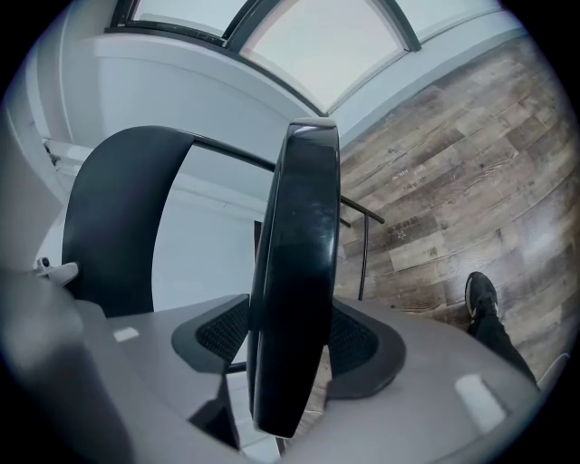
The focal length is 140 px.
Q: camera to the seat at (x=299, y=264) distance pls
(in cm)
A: Looks like 9.8 cm.
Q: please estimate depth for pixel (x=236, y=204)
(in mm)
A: Looks like 1024 mm.
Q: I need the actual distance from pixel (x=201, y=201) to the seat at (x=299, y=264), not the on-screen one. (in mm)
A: I get 1058 mm.
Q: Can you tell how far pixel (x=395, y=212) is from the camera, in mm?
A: Somewhere near 549 mm.
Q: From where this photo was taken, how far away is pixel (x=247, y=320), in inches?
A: 3.9 in or so.
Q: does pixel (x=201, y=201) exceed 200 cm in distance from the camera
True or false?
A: false
